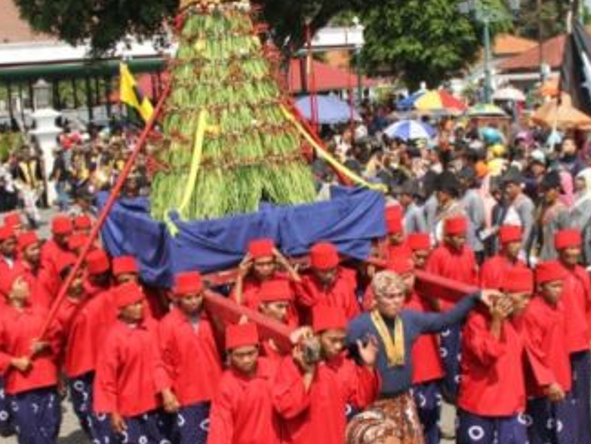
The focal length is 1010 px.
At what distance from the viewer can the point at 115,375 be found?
6769mm

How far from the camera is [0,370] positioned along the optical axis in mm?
7188

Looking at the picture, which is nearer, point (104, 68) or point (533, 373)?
point (533, 373)

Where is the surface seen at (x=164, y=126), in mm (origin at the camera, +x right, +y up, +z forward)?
(-1030, 751, 7957)

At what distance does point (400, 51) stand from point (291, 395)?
35.5 metres

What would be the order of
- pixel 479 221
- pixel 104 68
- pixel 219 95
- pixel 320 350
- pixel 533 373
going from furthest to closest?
pixel 104 68 > pixel 479 221 > pixel 219 95 > pixel 533 373 > pixel 320 350

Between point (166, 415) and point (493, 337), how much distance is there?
7.62 ft

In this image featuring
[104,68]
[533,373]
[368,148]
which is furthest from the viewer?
[104,68]

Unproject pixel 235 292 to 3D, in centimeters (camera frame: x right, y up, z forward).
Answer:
(-42, -49, 713)

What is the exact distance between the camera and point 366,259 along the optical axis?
7829mm

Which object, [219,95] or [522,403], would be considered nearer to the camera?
[522,403]

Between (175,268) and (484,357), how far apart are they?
2272mm

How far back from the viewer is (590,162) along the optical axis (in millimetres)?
13143

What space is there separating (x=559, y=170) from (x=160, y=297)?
6.00 m

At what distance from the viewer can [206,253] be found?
7.16 meters

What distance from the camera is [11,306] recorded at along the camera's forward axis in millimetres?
7294

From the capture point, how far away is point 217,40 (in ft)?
25.1

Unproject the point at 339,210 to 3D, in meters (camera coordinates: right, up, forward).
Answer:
(0.33, 0.09, 7.64)

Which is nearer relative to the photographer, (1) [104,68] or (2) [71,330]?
(2) [71,330]

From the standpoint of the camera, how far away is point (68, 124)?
3654 centimetres

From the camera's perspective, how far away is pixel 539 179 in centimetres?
1174

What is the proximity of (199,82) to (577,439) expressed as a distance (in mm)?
3720

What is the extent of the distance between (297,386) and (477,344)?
4.36ft
